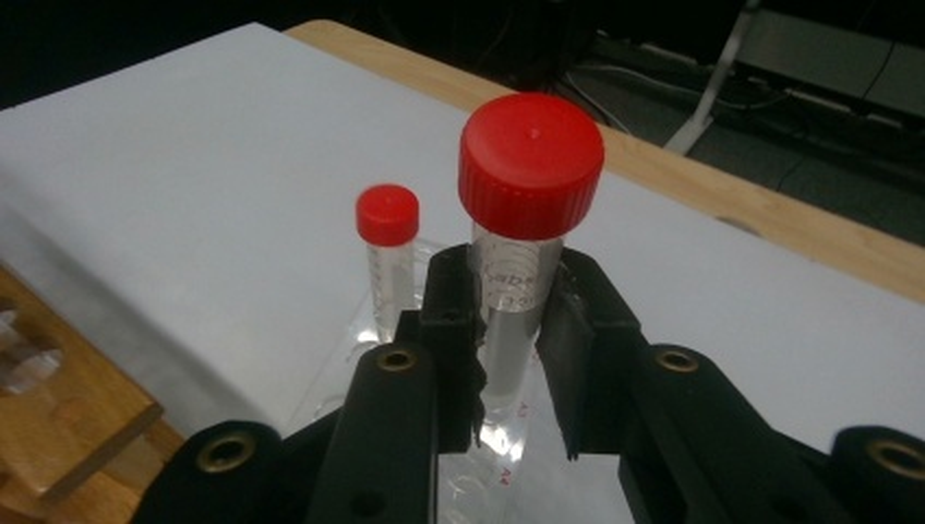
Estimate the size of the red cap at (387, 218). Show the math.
Actual span ≈ 2.1 cm
Opposite edges: (387, 184), (387, 245)
Apparent span = 245 - 184 = 61 px
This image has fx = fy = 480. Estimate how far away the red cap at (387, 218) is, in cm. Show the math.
Depth = focal length · actual span / apparent span = 480 · 2.1 / 61 = 16.5 cm
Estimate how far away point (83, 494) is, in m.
0.192
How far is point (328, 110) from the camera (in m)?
0.429
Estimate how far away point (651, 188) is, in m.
0.403
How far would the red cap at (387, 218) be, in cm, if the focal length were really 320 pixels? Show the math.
Depth = focal length · actual span / apparent span = 320 · 2.1 / 61 = 11.0 cm
